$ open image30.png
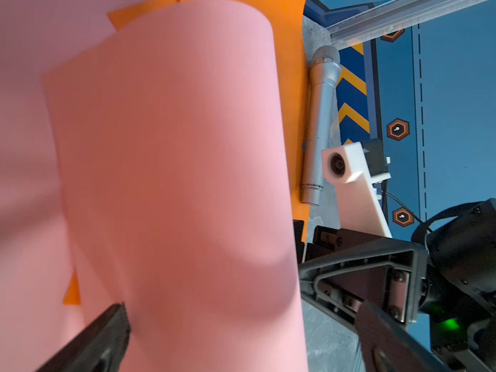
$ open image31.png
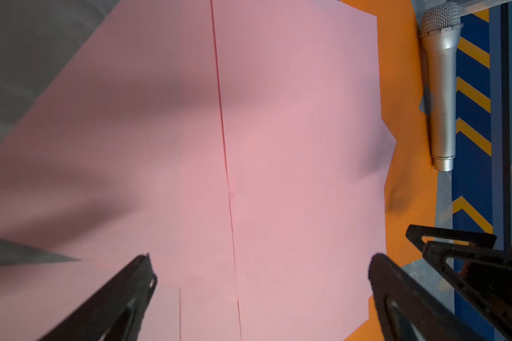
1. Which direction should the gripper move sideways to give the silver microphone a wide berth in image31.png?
Left
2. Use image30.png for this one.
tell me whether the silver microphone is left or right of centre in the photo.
Right
